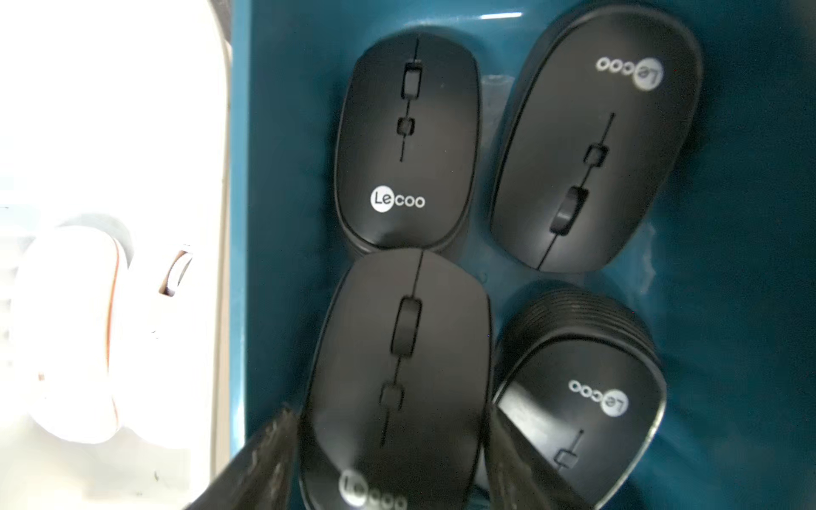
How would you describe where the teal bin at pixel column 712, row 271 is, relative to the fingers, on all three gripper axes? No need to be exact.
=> right by 11 centimeters, then up by 4 centimeters, then forward by 3 centimeters
